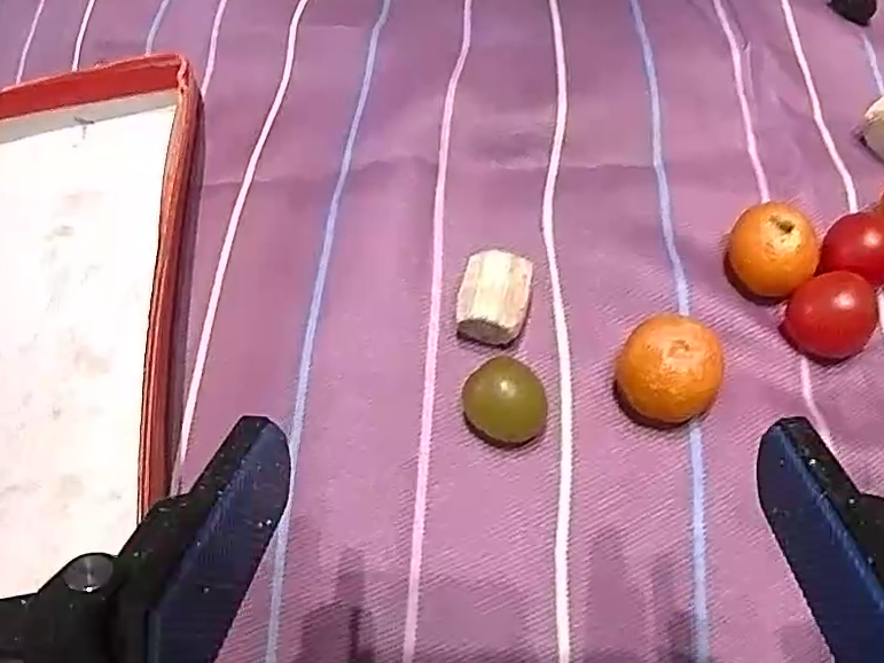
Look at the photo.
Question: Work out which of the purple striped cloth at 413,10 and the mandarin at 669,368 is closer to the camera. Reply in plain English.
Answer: The mandarin sits closer.

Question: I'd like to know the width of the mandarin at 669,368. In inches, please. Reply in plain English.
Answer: I'd say 1.4in.

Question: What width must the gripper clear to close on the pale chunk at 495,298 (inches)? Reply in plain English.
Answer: Around 1.0in, I'd say.

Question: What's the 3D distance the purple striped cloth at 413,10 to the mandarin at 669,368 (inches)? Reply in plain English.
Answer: approx 8.8in

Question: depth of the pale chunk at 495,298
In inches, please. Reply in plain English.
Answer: Its depth is about 8.9in.

